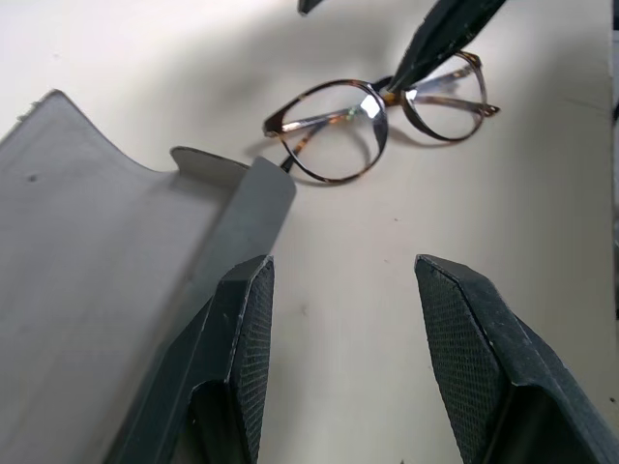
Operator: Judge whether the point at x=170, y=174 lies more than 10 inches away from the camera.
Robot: No
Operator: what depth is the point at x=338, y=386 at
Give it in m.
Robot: 0.135 meters
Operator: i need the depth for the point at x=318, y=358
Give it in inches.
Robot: 5.6 inches
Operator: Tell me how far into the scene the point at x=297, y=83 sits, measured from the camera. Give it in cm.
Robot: 21.9 centimeters
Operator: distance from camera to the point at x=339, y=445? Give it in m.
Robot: 0.125 meters
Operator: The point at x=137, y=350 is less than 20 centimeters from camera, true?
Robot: Yes
